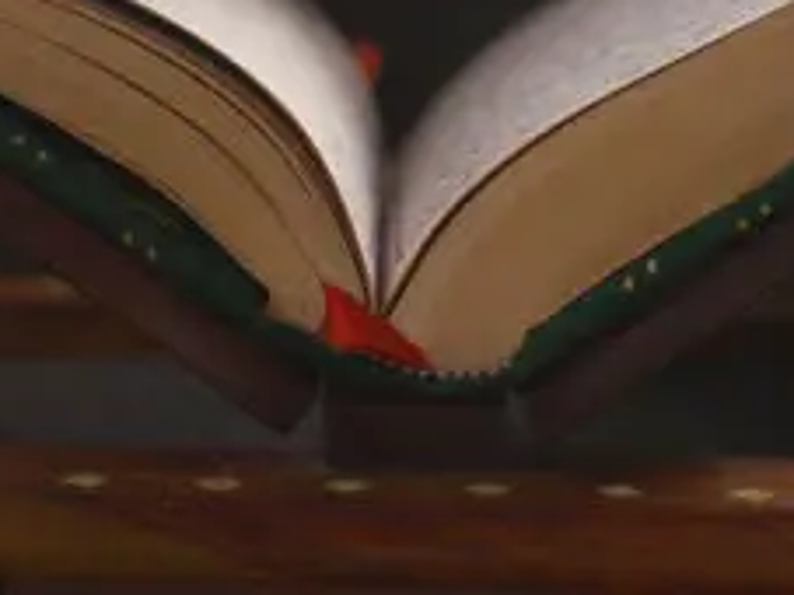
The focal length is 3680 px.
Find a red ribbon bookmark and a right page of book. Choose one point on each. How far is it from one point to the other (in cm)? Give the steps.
Red ribbon bookmark: pixel (365, 334), depth ≈ 71.6 cm
Right page of book: pixel (683, 12), depth ≈ 77.0 cm
Gap in the image plane ≈ 9.2 cm
Depth gap = 77.0 - 71.6 = 5.4 cm
Straight-line distance = sqrt(gap in the image plane^2 + depth gap^2) = sqrt(9.2^2 + 5.4^2) = 10.7 cm
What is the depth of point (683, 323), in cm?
72.2
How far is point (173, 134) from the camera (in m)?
0.71
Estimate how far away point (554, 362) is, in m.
0.72
